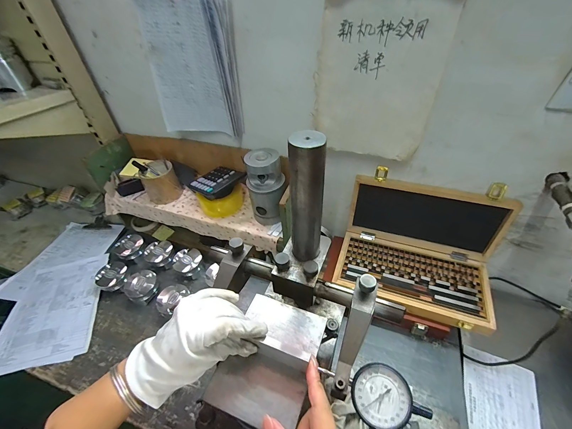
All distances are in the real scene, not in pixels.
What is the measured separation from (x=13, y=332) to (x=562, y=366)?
1299 millimetres

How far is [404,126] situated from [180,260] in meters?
0.655

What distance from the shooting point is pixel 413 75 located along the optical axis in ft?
1.538

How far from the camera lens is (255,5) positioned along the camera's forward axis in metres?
0.507

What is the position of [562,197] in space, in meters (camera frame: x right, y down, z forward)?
(0.506, -0.032, 0.490)

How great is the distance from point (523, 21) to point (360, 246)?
1.703 feet

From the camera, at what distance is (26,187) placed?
1188 millimetres

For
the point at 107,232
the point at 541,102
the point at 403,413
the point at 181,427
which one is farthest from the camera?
the point at 107,232

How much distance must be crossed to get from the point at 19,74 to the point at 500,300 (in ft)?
4.764

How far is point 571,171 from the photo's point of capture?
1.671ft

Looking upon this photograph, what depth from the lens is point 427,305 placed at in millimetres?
600

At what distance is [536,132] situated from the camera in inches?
19.24

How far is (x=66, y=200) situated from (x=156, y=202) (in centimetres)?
45.5

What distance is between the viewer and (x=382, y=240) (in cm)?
72.7

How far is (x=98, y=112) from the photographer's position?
753 millimetres

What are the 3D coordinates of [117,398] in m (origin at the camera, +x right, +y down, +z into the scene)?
(-0.172, 0.187, 0.273)

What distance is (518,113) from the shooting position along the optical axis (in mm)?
481

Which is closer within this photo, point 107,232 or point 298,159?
point 298,159

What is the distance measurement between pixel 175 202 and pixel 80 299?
0.355m

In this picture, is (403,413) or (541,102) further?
(541,102)

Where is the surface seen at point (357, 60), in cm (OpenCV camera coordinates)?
(12.8, -27.8, 48.2)

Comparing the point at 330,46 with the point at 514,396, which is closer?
the point at 330,46

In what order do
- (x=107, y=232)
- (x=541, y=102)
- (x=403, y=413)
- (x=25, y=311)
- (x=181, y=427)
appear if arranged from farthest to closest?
(x=107, y=232) → (x=25, y=311) → (x=181, y=427) → (x=541, y=102) → (x=403, y=413)
